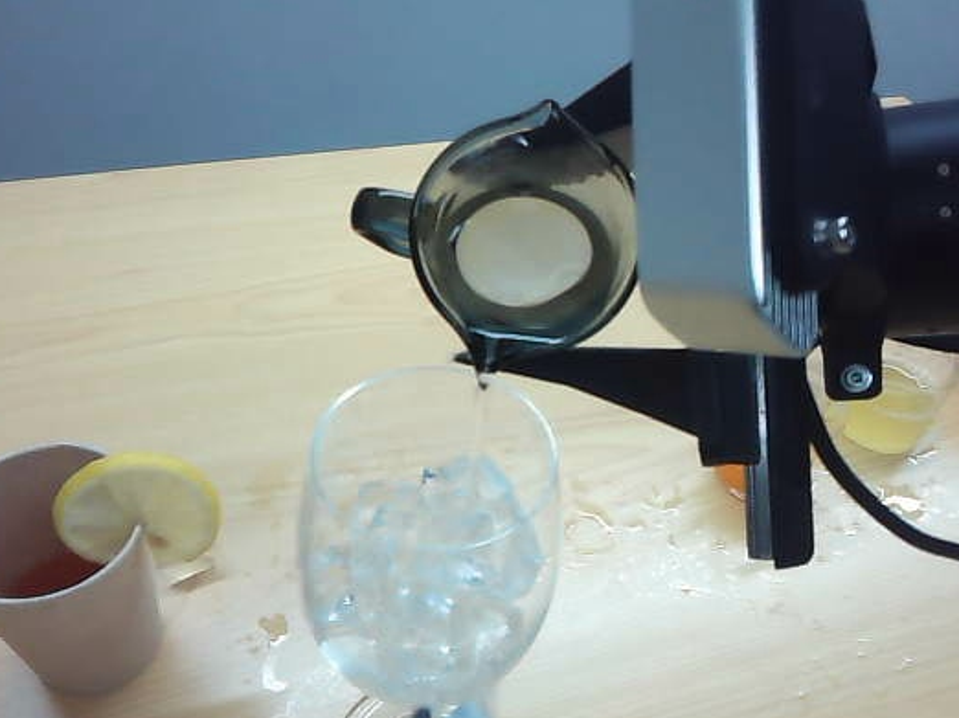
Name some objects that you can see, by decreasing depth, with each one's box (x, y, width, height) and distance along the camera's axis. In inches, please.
- glass with yellow liquid: [840, 342, 119, 113], 20.5 in
- lemon slice: [51, 452, 169, 112], 12.4 in
- ice cube: [377, 643, 82, 62], 9.6 in
- ice cube: [312, 591, 54, 50], 9.4 in

